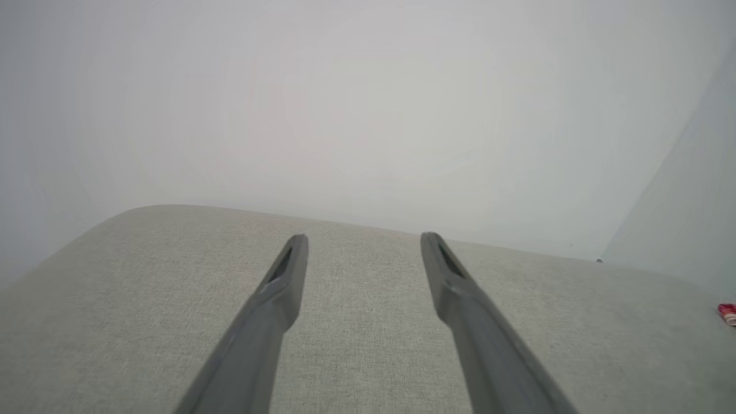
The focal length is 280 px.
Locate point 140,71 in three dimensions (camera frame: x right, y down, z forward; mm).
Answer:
(-390, -215, 477)

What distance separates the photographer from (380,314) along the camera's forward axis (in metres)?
0.277

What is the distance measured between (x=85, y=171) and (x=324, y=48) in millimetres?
531

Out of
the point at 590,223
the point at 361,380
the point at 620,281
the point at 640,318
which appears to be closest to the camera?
the point at 361,380

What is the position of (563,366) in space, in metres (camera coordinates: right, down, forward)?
(0.183, 0.159, 0.255)

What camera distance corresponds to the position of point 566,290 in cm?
37.7

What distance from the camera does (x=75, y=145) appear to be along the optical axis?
521 millimetres

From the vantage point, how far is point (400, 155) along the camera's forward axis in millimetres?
574

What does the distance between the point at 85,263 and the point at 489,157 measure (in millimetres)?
648

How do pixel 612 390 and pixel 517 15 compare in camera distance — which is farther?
pixel 517 15

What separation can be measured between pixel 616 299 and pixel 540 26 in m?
0.457

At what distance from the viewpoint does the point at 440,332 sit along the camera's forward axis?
26.8cm

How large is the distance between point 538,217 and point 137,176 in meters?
0.869

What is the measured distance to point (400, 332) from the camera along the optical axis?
0.858ft

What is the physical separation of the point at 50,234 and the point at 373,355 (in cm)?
77.9

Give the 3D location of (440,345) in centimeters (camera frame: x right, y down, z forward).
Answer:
(6.7, 13.6, 25.5)

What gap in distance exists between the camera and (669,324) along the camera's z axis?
1.154 feet

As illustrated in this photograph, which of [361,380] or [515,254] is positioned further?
[515,254]

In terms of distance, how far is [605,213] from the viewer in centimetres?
67.4

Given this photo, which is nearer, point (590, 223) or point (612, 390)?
point (612, 390)

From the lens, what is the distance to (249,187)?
57.8cm

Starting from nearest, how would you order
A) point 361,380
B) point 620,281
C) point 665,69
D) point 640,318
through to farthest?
point 361,380, point 640,318, point 620,281, point 665,69
